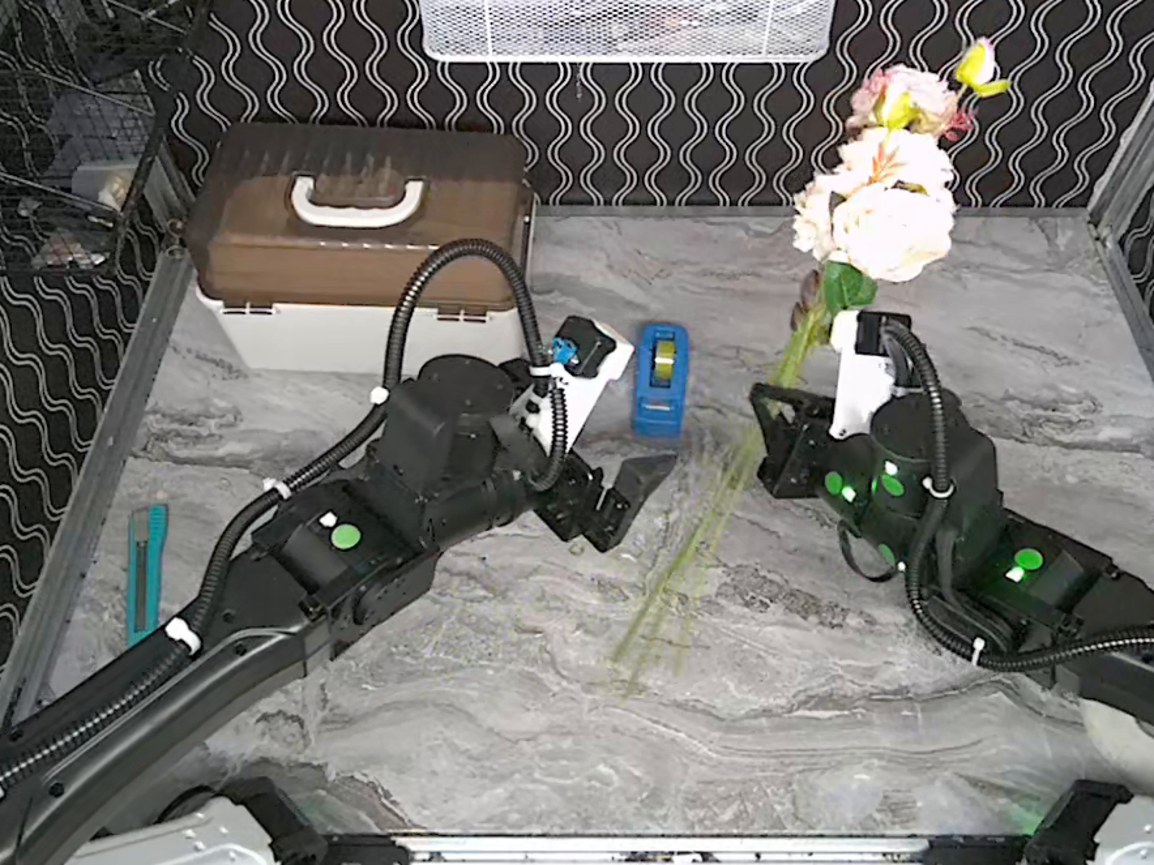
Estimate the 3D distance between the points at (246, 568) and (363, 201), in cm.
48.9
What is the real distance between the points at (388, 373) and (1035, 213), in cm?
99.8
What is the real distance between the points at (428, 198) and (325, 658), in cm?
52.4
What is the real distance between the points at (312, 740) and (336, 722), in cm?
2.4
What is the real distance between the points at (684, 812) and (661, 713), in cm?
8.0
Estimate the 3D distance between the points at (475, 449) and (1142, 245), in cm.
99.8
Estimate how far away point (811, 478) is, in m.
0.684
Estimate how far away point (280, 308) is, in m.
0.964
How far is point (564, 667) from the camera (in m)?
0.873
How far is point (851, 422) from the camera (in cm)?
69.1
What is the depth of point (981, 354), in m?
1.101
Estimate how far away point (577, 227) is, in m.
1.208
